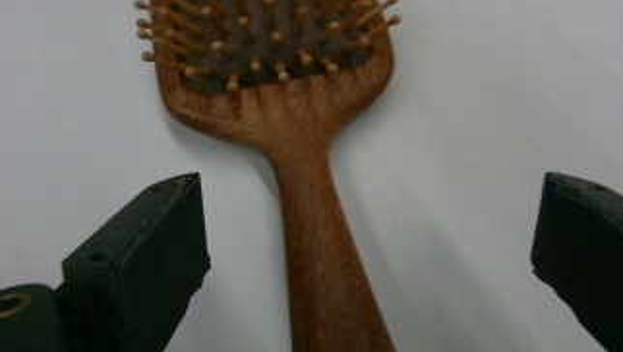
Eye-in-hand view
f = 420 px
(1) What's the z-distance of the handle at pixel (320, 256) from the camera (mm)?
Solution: 121 millimetres
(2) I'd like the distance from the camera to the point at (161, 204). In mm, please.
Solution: 81 millimetres
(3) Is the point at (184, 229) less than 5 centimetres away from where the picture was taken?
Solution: nope
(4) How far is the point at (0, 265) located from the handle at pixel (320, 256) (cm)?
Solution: 10.1 centimetres
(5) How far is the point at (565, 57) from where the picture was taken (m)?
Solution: 0.162 metres
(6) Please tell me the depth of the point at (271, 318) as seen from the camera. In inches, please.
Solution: 5.0 inches
